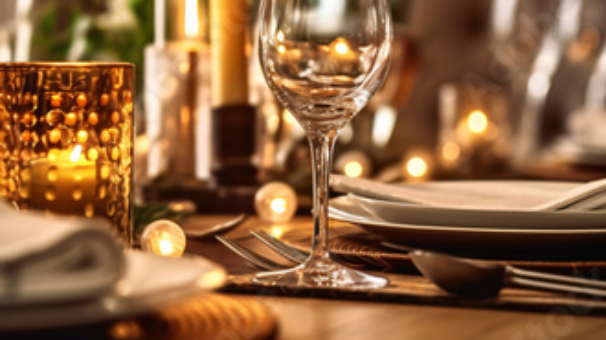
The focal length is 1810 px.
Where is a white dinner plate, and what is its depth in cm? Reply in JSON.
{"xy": [15, 311], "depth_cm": 88.5}
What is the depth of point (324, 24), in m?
1.12
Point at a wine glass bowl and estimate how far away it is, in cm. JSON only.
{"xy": [324, 74], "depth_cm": 112.7}
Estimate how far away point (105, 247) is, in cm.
90.9
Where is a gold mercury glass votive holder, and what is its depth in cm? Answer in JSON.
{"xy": [59, 138], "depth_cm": 114.5}
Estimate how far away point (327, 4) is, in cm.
112.8
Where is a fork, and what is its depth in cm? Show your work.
Location: (302, 254)
Endpoints: (250, 232), (384, 267)
Size in pixels = sqrt((384 - 250)^2 + (267 - 232)^2) = 138 px
Physical size ≈ 9.1 cm
Distance = focal length * physical size / size in pixels = 1810 * 9.1 / 138 = 119.4 cm
